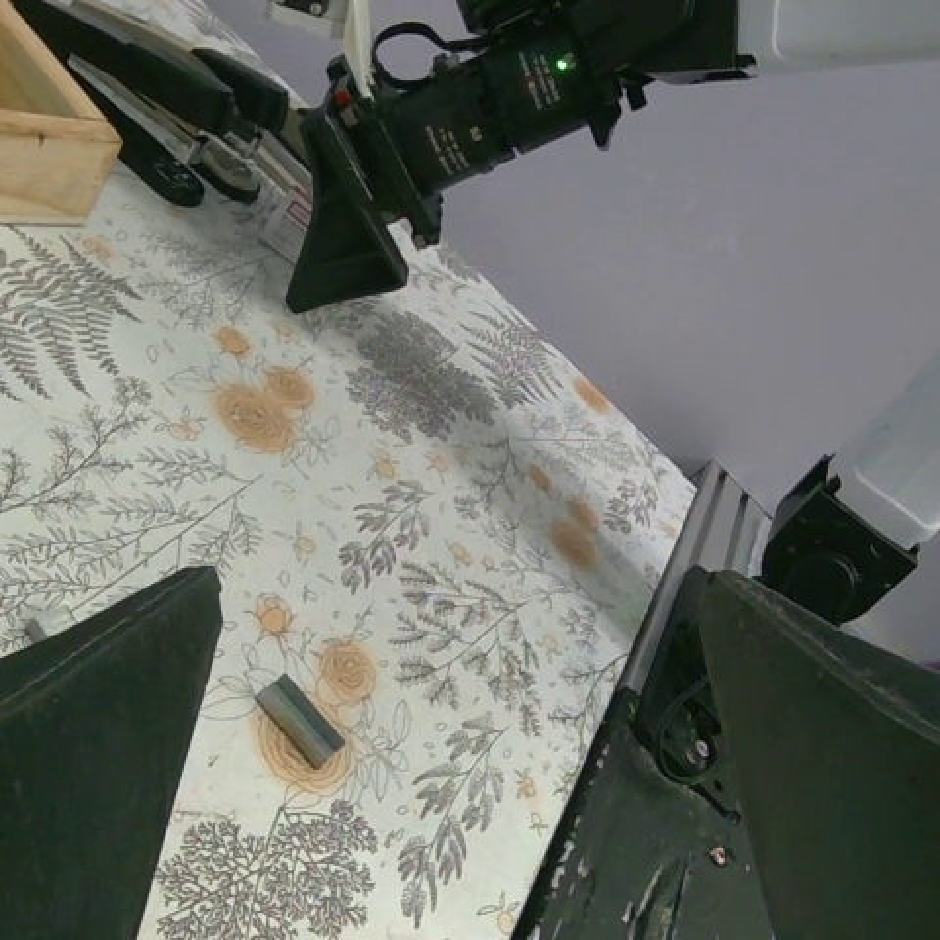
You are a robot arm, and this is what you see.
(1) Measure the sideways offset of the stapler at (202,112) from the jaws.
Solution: Left by 6 in
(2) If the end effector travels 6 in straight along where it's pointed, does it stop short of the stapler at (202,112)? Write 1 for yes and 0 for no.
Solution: 1
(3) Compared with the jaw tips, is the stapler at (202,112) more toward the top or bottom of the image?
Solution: Top
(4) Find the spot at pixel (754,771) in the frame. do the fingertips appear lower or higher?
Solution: Higher
